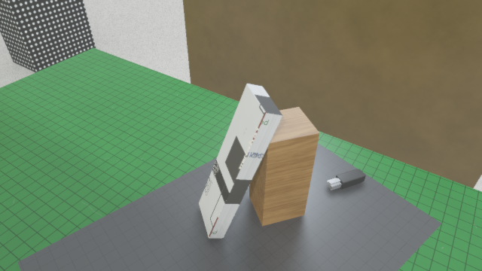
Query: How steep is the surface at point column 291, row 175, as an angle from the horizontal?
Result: about 90°
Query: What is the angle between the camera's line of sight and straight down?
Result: about 51°
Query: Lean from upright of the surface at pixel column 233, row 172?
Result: about 20°
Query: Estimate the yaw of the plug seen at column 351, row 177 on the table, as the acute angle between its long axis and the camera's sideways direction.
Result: about 22°
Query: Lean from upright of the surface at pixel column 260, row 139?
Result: about 0°
